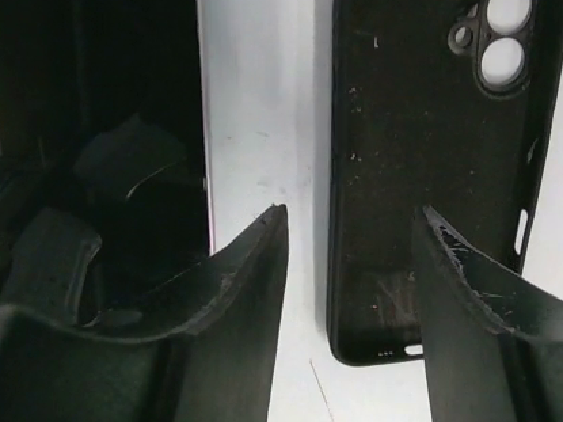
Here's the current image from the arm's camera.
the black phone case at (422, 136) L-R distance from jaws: right: 2.5 cm
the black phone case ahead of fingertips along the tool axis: 3.9 cm
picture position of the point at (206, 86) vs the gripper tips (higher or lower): higher
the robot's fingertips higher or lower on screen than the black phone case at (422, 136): lower
